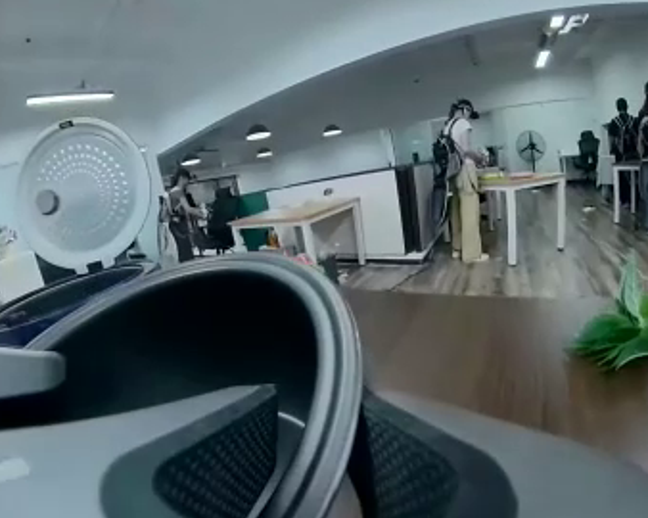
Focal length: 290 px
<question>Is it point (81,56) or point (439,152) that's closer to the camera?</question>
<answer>Point (439,152).</answer>
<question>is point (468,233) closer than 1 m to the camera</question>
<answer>No.</answer>
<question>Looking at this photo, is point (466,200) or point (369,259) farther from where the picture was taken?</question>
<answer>Point (369,259).</answer>
